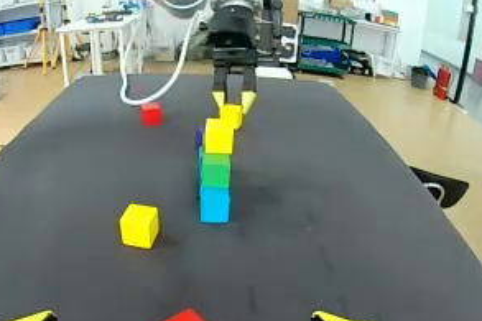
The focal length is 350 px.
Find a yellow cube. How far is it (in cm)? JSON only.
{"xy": [140, 223], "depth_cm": 33.2}
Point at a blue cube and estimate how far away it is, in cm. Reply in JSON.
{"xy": [213, 198], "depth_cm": 37.1}
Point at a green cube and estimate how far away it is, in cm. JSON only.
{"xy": [216, 165], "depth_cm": 36.8}
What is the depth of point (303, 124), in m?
0.616
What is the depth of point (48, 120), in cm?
62.0
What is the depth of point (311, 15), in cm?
372.0
